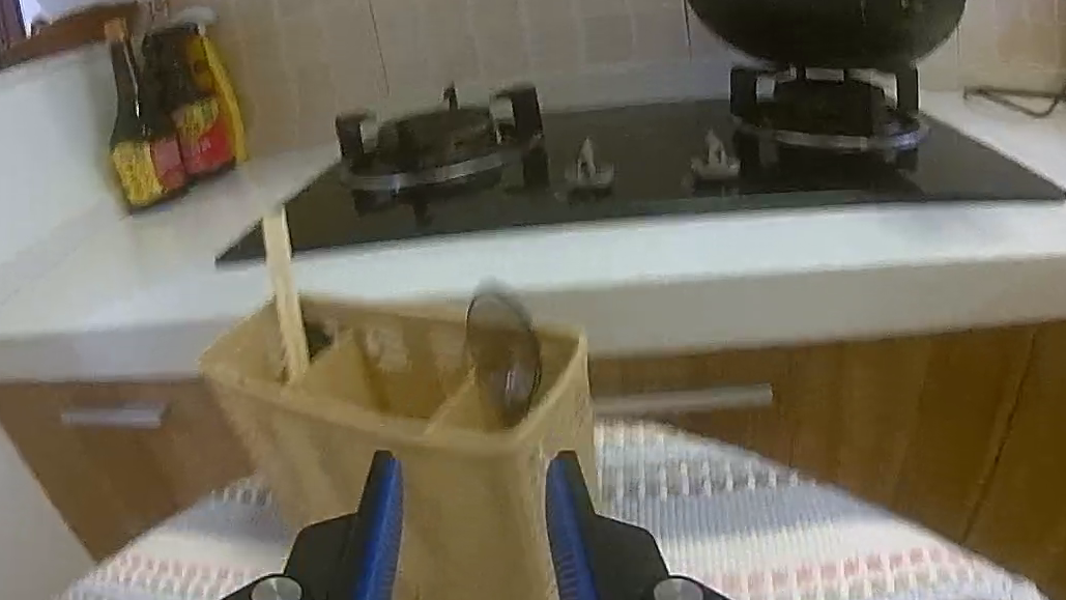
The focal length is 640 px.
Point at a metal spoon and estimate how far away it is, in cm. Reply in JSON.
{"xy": [506, 352], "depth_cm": 25.1}
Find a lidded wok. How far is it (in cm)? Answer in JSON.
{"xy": [824, 10], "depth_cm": 43.2}
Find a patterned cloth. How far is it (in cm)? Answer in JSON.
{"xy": [843, 581], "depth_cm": 26.2}
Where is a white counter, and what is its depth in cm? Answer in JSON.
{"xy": [687, 260], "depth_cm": 36.6}
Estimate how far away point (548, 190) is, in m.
0.509
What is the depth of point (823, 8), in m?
0.431
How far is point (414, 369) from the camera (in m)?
0.314
